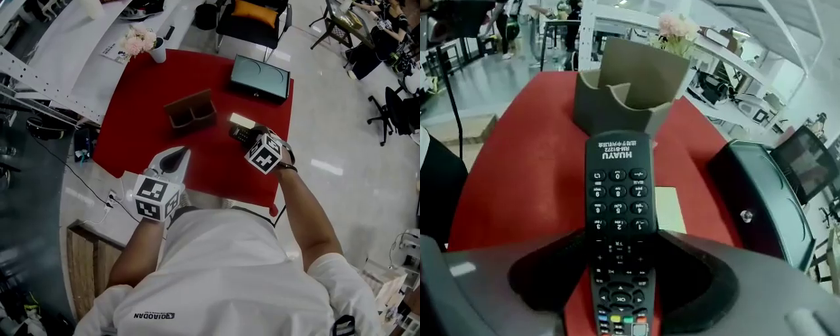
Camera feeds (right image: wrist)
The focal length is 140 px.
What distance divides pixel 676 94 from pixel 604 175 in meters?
0.158

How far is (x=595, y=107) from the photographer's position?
207mm

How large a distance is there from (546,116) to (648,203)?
0.294m

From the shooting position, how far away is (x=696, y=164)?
0.879 ft

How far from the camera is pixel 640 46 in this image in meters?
0.164

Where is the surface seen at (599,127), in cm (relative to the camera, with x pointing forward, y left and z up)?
(22.1, 5.1, 6.8)

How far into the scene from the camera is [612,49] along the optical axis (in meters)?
0.189

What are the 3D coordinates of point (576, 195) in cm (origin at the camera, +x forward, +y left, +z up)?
(17.6, 7.2, -3.8)

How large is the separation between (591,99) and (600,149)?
6.09 inches

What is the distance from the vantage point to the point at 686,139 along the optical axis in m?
0.315

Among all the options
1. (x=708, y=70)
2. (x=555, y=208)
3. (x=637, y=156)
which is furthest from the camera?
(x=708, y=70)

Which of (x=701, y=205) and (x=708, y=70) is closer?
(x=701, y=205)

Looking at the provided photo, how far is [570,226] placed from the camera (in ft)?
0.495

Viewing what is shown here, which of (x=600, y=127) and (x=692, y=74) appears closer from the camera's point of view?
(x=600, y=127)

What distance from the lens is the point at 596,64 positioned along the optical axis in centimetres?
86.2

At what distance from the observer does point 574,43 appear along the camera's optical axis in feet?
8.107

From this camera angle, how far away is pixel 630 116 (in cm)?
17.5

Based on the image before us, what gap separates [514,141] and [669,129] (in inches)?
13.27

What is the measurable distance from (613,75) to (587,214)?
0.760ft

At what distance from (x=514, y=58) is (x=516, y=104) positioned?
152.72 inches

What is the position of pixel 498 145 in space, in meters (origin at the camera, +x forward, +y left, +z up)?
(0.186, 0.239, 0.039)

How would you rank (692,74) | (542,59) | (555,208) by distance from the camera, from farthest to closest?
(542,59)
(692,74)
(555,208)
